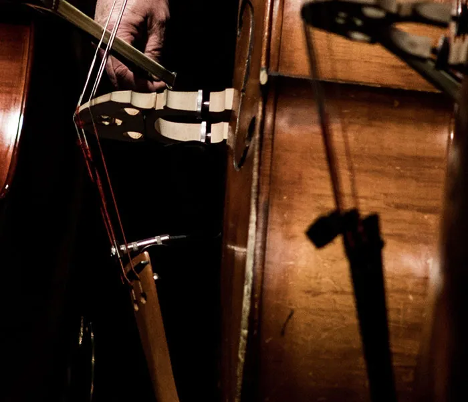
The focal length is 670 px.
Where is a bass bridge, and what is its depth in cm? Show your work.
Pixel: (162, 115)
Endpoints: (78, 116), (235, 114)
Span in pixels = √((235 − 78)² + (116 − 114)²) = 157 px
Actual span ≈ 16.5 cm
Distance = focal length × actual span ÷ span in pixels = 670 × 16.5 ÷ 157 = 70.4 cm
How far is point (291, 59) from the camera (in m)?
0.567
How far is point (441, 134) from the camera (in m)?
0.554
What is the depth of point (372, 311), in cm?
52.9
